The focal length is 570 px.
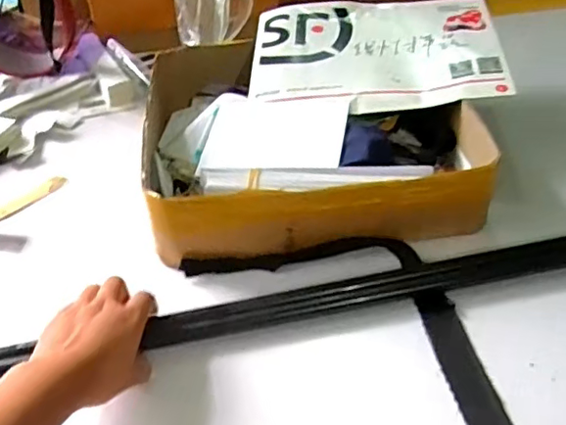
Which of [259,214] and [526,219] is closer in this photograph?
[259,214]

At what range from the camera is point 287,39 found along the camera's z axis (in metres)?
0.79

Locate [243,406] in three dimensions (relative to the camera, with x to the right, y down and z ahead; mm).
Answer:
(-32, 157, 462)

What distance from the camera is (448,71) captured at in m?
0.69

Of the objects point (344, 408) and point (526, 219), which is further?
point (526, 219)

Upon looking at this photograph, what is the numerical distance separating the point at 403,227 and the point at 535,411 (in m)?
0.21

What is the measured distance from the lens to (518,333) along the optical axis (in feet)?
1.66

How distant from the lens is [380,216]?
22.19 inches

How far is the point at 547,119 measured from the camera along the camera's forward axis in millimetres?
728

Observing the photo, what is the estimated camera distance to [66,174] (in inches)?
28.73

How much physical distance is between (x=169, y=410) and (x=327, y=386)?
0.13 meters

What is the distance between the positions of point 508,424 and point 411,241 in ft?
0.68

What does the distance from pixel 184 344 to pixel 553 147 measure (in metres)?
0.51

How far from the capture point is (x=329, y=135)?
66.2 cm

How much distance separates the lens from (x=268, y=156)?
660 mm

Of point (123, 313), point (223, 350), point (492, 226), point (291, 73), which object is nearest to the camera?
point (123, 313)

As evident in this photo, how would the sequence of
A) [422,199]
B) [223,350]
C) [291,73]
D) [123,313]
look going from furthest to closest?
1. [291,73]
2. [422,199]
3. [223,350]
4. [123,313]

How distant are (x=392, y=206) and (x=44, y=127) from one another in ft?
1.67

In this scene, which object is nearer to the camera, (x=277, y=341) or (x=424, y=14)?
(x=277, y=341)

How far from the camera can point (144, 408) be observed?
45.6 centimetres

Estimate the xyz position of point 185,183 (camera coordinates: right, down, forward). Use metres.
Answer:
(-0.114, -0.034, 0.671)

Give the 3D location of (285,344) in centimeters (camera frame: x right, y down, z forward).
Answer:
(0.2, 11.8, 51.1)

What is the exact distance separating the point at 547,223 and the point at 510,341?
16.9 centimetres
